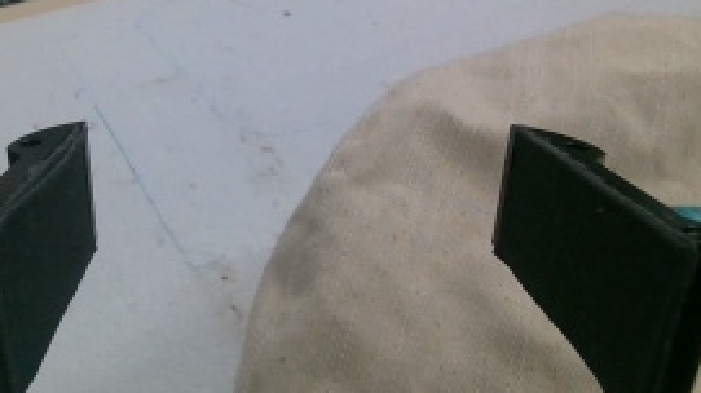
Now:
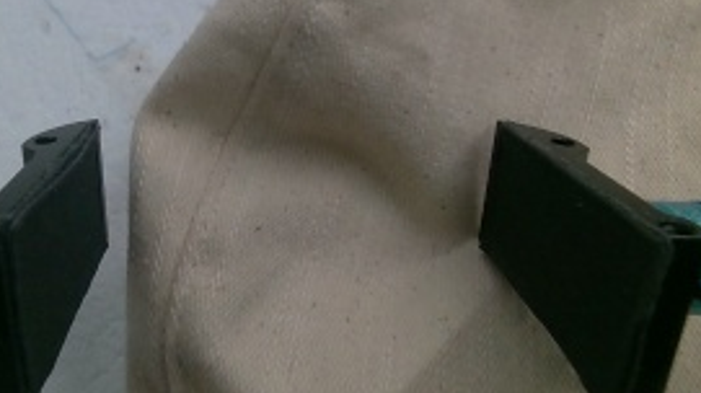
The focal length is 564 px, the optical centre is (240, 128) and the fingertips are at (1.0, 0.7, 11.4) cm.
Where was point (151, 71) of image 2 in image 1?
[234, 280]
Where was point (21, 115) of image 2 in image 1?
[135, 304]
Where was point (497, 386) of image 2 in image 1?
out of view
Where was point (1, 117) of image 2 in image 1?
[120, 304]
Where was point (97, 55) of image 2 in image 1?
[195, 265]
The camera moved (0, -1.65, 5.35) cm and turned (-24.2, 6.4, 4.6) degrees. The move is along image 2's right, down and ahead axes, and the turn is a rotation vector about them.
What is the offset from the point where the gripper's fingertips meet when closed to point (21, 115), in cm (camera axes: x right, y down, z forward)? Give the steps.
Match in image 1: (135, 304)
Lens distortion: small
With the camera's turn undone = (135, 304) rotated by (24.2, -6.4, -4.6) degrees = (78, 72)
Parallax in x = 78 - 21 = 57 px
Pixels from centre = 78 - 240 = -162 px
Depth = (focal length * move right - pixels from centre * move ahead) / parallax = (564 * 0 - (-162) * 5.35) / 57 = (0 - (-866.7)) / 57 = 866.7 / 57 = 15.2 cm
Right of the camera = (x - centre x) * depth / focal length = (21 - 240) * 15.2 / 564 = -5.9 cm
Down from the camera = (y - centre y) * depth / focal length = (115 - 128) * 15.2 / 564 = -0.4 cm
From the fingertips = (right, down, depth) - fingertips = (-5.9, -0.4, 15.2) - (1.0, 0.7, 11.4) = (-6.9, -1.1, 3.8) cm
If I closed now, would that point be between the fingertips? no
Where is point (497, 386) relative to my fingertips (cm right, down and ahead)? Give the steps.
Match in image 1: out of view, so can't triangulate
Depth by eye ~ 9.7 cm
Right of the camera = (x - centre x) * depth / focal length = (497 - 240) * 9.7 / 564 = 4.4 cm
Down from the camera = (y - centre y) * depth / focal length = (386 - 128) * 9.7 / 564 = 4.4 cm
From the fingertips = (right, down, depth) - fingertips = (4.4, 4.4, 9.7) - (1.0, 0.7, 11.4) = (3.4, 3.7, -1.7) cm
If I closed now, would that point be between the fingertips? no
